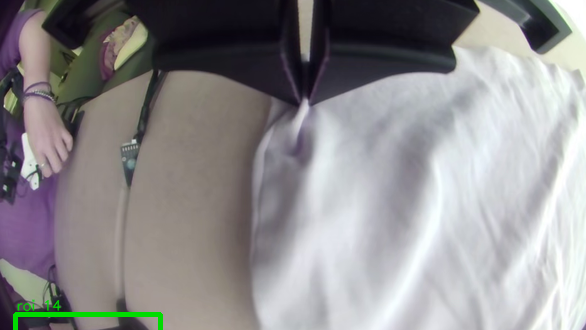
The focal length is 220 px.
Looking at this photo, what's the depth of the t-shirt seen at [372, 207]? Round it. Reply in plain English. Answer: 0.09 meters.
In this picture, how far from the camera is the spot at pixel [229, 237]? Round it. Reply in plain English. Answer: I'd estimate 0.08 meters.
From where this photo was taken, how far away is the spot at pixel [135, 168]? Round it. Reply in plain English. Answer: Roughly 0.12 meters from the viewpoint.
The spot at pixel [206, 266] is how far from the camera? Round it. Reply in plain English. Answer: Roughly 0.08 meters from the viewpoint.
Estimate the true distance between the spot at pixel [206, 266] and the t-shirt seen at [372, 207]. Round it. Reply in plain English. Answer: About 0.08 meters, straight-line.
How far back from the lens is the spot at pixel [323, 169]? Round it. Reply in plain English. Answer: Its depth is about 0.09 meters.
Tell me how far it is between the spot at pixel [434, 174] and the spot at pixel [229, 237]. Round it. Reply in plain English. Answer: It comes to 0.10 meters.
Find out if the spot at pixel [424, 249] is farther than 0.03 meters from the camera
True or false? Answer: true
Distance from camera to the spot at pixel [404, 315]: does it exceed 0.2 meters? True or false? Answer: false
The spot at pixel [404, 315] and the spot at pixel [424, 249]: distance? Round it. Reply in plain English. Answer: Around 0.03 meters, point to point.
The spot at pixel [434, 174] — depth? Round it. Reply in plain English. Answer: Roughly 0.09 meters.
